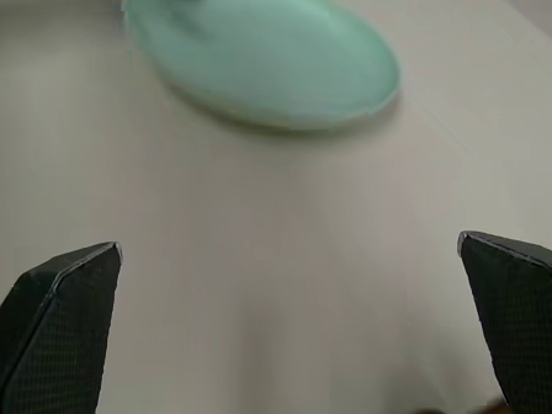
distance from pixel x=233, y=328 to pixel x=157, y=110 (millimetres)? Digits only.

155

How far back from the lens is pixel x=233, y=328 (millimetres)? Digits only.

211

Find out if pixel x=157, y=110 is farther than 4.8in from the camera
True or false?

true

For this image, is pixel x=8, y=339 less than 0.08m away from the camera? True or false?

true

